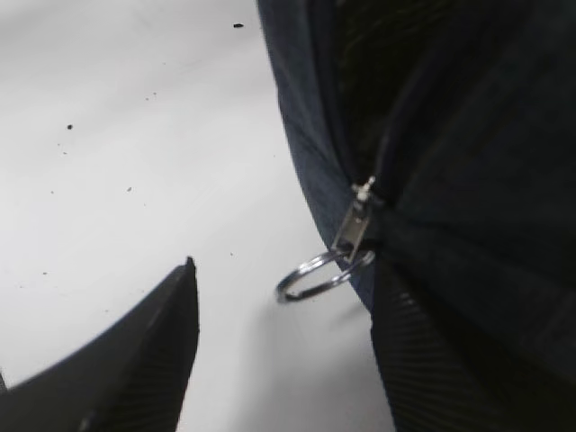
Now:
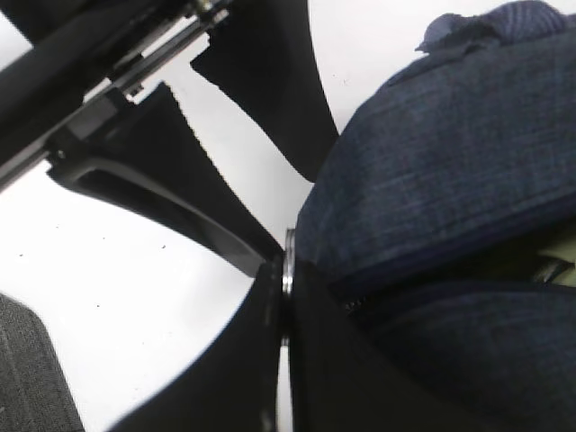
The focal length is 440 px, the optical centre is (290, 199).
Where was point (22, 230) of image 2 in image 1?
out of view
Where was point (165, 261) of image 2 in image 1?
[131, 208]
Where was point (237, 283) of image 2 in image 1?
[230, 218]
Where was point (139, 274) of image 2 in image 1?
[99, 230]
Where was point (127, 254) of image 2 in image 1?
[82, 208]
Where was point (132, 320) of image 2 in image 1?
[91, 287]
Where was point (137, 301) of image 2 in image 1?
[97, 262]
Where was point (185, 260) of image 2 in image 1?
[159, 202]
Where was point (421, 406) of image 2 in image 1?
on the gripper
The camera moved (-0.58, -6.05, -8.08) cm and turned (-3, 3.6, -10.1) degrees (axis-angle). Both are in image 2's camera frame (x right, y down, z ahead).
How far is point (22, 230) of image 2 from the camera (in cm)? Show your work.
In image 1: out of view, so can't triangulate
Depth ≈ 29.7 cm
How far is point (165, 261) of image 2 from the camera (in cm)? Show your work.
In image 1: (131, 208)
Lens distortion: small
Corrected for the turn = (131, 208) rotated by (3, -3.6, 10.1) degrees = (102, 154)
Disparity in y = 154 - 261 = -107 px
Pixels from centre = 154 - 199 = -45 px
Depth = (focal length · move down - pixels from centre · move ahead) / disparity = (440 · (-6.05) - (-45) · (-8.08)) / (-107) = (-2662 - 363.6) / (-107) = -3025.6 / (-107) = 28.3 cm
